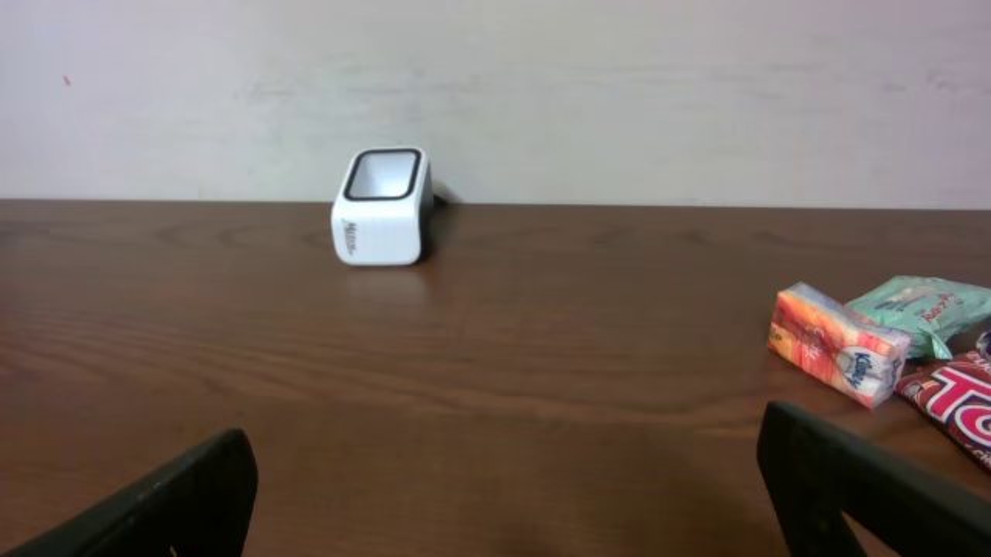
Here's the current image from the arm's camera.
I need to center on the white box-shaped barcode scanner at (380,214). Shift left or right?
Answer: Left.
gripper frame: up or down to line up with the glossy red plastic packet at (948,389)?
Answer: Down.
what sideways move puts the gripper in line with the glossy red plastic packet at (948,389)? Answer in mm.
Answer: Right: 268 mm.
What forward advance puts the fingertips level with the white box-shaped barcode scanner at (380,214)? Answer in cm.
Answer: 37.1 cm.
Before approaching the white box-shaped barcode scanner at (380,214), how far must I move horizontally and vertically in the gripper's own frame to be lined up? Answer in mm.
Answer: Left: 104 mm and down: 68 mm.
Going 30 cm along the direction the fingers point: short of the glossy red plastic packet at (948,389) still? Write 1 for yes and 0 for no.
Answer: 0
